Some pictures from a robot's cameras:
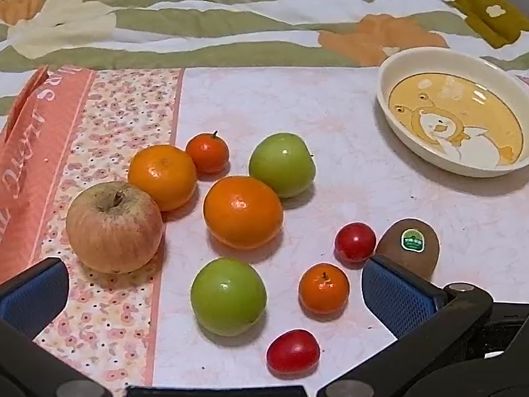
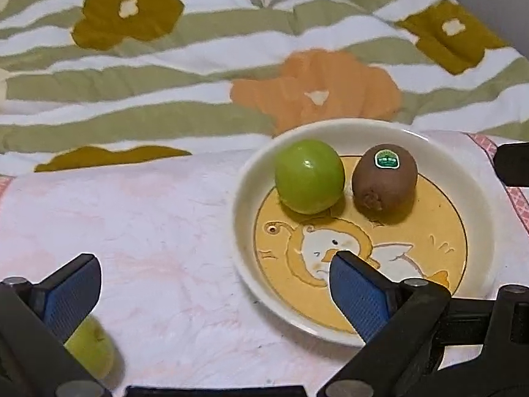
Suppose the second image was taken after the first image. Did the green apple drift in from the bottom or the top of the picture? The bottom.
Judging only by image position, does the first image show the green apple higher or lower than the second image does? Lower.
